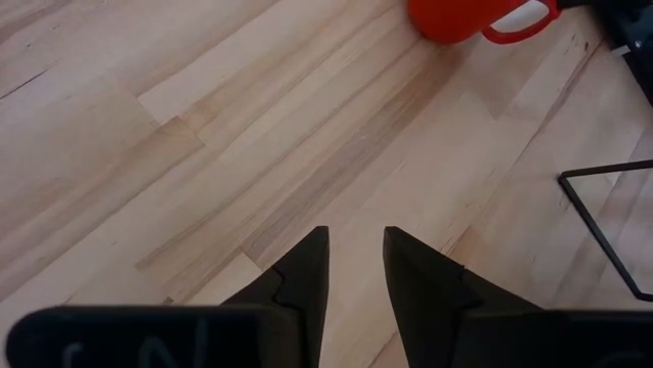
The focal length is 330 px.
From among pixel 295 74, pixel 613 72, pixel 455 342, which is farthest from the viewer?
pixel 613 72

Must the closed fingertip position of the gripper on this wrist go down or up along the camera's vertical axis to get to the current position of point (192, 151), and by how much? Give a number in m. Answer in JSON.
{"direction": "up", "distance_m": 0.043}

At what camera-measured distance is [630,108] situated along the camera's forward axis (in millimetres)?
460

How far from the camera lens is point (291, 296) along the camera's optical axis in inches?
2.43

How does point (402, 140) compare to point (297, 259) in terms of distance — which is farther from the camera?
point (402, 140)

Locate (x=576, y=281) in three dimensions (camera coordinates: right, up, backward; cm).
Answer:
(28.6, -10.8, -37.6)

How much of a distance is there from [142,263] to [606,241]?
1.638 ft

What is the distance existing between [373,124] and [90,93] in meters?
0.203

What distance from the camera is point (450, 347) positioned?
0.203 ft

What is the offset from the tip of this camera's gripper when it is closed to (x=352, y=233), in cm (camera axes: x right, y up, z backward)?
(0.9, -1.8, -15.6)

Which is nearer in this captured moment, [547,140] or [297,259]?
[297,259]

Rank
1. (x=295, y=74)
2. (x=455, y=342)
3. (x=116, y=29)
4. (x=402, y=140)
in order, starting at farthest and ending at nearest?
(x=402, y=140) → (x=295, y=74) → (x=116, y=29) → (x=455, y=342)

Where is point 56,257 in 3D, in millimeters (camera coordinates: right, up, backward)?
(-155, -40, -186)

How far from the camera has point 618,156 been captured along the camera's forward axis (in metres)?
0.437

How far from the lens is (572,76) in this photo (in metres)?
0.413

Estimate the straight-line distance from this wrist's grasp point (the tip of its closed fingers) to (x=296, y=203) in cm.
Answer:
14.3

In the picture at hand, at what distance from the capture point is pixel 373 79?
0.289 meters

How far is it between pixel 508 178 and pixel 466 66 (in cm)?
12.4

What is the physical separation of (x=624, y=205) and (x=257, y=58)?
495mm

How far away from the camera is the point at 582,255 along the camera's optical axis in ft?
1.263

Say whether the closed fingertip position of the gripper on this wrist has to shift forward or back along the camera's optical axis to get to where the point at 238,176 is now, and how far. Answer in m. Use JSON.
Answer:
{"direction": "forward", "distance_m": 0.123}

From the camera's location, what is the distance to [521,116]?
365 mm

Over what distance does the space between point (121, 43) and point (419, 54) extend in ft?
0.804

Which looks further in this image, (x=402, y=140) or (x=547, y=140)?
(x=547, y=140)

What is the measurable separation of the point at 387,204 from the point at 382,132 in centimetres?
6.3

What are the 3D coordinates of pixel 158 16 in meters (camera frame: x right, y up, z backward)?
(-0.115, 0.116, -0.221)

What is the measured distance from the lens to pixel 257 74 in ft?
0.806
